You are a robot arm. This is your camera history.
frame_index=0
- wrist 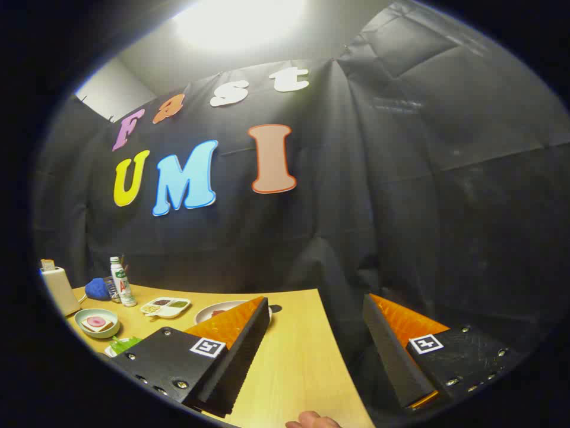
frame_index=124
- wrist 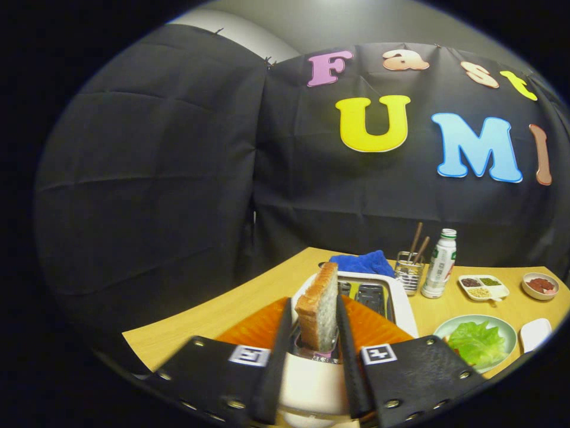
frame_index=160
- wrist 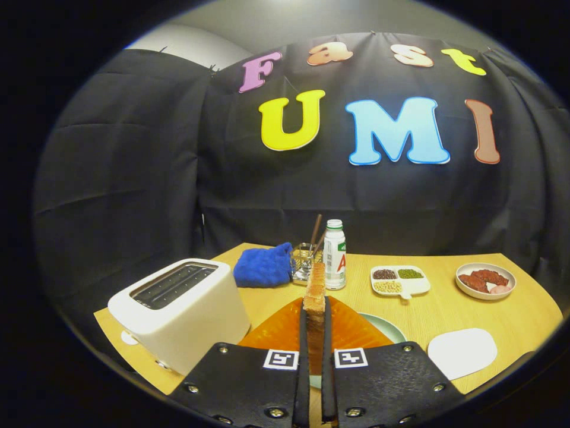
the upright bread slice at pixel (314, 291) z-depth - 132 millimeters.
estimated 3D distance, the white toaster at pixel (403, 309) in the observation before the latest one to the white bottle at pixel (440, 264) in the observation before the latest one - 306 millimeters.
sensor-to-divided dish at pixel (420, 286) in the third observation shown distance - 373 millimeters.
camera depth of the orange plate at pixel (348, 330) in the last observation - 83 millimeters.
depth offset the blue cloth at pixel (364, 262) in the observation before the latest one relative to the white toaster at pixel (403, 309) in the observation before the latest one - 325 millimeters.
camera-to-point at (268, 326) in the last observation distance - 93 millimeters.
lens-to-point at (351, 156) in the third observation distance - 632 millimeters.
